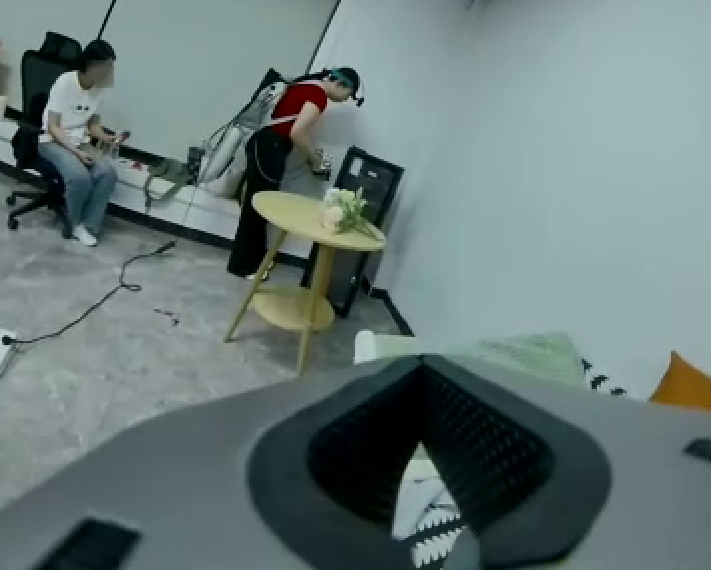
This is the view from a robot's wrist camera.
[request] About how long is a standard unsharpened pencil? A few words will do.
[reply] About 19 centimetres
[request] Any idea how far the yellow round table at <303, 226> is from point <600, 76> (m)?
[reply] ~1.23 meters
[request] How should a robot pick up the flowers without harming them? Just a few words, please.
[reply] Gently, by the base, avoiding the petals.
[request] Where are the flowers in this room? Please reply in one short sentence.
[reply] The flowers are on top of the round table.
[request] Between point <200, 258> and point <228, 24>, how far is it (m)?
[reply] ~1.51 meters
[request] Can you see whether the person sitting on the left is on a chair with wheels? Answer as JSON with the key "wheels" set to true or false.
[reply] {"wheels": true}
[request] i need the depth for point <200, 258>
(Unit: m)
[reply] ~1.79 meters
